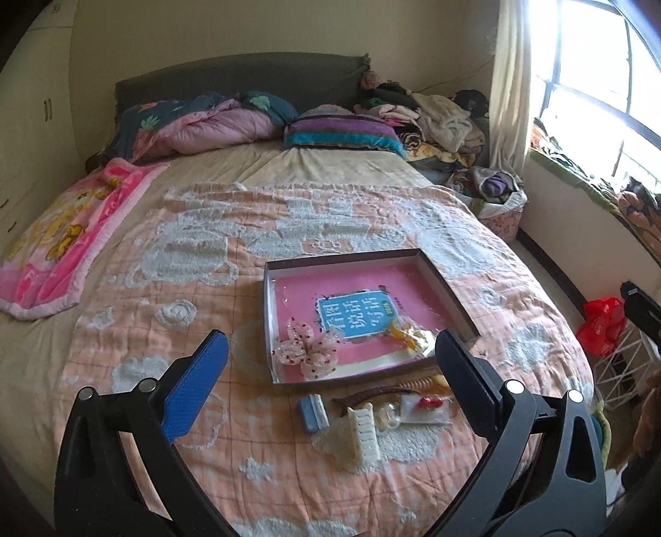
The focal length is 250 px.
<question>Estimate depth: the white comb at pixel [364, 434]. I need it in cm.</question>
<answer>23.1 cm</answer>
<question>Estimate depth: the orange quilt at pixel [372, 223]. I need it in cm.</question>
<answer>62.8 cm</answer>
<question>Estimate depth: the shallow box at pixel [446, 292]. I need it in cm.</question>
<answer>41.2 cm</answer>
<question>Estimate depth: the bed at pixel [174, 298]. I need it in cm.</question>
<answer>38.6 cm</answer>
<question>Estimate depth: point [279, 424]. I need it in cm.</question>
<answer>25.6 cm</answer>
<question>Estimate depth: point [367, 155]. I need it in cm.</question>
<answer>111.4 cm</answer>
